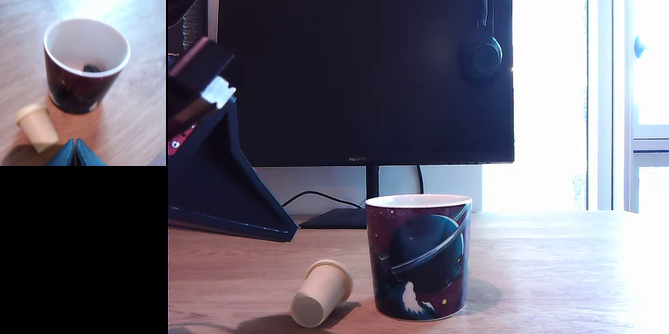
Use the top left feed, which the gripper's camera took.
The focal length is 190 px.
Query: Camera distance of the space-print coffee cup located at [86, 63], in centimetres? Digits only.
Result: 23.2
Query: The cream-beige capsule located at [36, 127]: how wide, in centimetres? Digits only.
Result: 2.8
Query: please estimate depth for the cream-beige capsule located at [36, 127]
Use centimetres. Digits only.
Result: 18.2
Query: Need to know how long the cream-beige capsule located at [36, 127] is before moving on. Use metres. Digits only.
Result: 0.045
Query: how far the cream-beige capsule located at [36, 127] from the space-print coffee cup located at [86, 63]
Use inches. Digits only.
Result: 4.0
